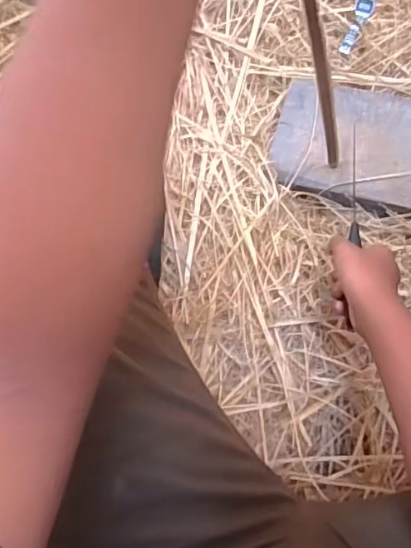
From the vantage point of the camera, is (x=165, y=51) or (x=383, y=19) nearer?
(x=165, y=51)

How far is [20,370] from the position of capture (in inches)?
7.66

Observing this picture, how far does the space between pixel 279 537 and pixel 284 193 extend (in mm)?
439

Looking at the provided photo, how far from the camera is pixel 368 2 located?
0.78 meters

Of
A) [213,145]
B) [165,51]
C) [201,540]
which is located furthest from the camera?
[213,145]

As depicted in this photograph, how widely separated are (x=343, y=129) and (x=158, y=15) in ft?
2.05

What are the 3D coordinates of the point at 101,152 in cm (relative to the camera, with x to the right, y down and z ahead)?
(-3.8, -4.5, 18.3)

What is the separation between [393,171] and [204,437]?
482mm

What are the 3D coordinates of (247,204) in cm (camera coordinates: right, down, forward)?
(6.5, -11.0, 77.2)

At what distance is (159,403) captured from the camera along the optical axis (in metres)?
0.39

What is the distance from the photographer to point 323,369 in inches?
27.63

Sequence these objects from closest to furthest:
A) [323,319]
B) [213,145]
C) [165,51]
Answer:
1. [165,51]
2. [323,319]
3. [213,145]

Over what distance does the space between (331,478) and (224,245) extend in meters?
0.33

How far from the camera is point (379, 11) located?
786mm

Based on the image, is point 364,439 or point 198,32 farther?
point 198,32

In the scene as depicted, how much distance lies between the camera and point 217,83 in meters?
0.84

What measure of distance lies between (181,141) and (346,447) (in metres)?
0.51

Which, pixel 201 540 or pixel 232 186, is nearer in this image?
pixel 201 540

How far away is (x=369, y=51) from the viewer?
0.78 m

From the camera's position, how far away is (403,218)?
0.70 meters

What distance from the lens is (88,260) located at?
196 millimetres

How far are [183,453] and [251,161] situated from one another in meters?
0.49

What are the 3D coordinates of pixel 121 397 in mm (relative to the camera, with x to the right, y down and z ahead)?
(-55, 79, 369)
